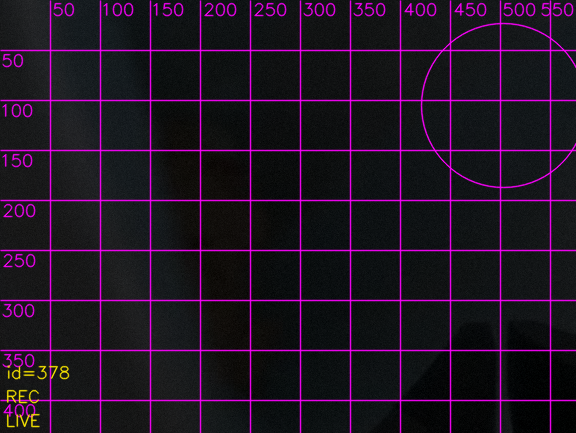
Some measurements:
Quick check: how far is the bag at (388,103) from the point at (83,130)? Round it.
7 inches
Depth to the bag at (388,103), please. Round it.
11 inches
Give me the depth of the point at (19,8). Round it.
4 inches
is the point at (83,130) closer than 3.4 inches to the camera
no
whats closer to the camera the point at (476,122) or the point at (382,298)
the point at (476,122)
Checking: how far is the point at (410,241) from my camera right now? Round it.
10 inches
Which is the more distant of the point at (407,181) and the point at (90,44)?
the point at (407,181)
